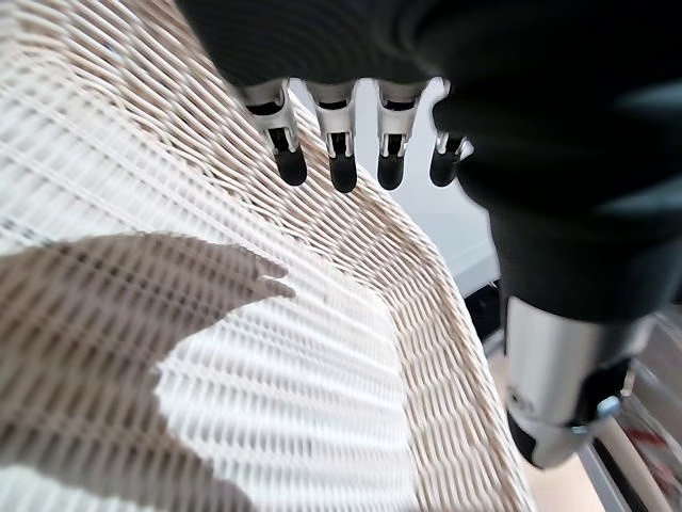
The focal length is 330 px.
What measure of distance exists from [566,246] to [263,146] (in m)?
0.18

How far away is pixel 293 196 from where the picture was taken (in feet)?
0.73

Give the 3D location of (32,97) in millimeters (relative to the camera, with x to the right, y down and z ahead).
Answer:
(-130, -73, 135)

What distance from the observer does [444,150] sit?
130 millimetres

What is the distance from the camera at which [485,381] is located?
0.23 meters

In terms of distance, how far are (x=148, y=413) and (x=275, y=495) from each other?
0.06 meters

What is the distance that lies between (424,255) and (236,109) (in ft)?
0.58

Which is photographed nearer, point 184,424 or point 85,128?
point 184,424

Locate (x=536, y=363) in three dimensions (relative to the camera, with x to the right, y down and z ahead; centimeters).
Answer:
(4.0, 1.9, 7.1)

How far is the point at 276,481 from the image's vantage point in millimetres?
135

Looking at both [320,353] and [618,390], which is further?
[320,353]

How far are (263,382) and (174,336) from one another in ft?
0.15

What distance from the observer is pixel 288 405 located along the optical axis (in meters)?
0.16

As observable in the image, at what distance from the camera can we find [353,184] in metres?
0.15

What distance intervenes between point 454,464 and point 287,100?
214 mm

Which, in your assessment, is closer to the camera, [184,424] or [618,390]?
[618,390]

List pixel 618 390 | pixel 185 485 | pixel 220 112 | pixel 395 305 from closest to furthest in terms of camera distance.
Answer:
pixel 618 390
pixel 185 485
pixel 220 112
pixel 395 305

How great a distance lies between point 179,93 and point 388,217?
15.1cm

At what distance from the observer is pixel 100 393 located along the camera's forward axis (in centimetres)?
10.6

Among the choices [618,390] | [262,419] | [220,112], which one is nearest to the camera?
[618,390]

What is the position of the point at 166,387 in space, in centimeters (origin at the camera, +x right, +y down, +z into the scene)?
(-6.6, 4.1, 12.2)

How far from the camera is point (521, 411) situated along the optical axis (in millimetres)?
83

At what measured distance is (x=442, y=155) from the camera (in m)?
0.13
